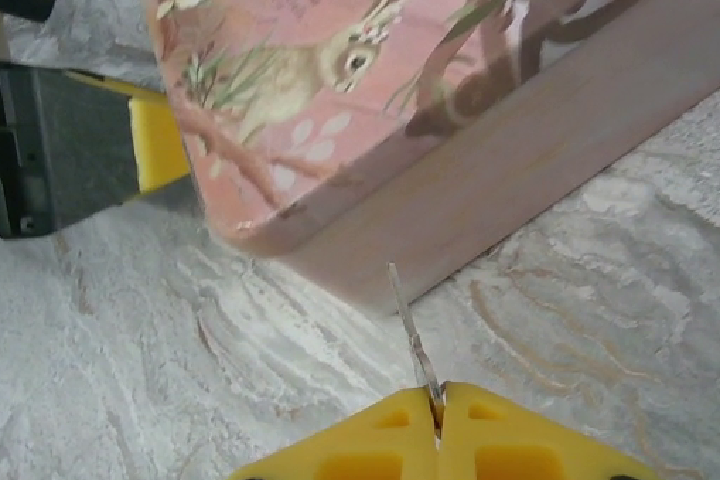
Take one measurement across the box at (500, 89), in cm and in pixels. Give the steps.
Real size ≈ 19.1 cm
Edges: (166, 89), (713, 89)
Size in the image = 713 - 166 = 547 px
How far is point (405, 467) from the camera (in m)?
0.07
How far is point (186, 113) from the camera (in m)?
0.17
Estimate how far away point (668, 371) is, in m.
0.17
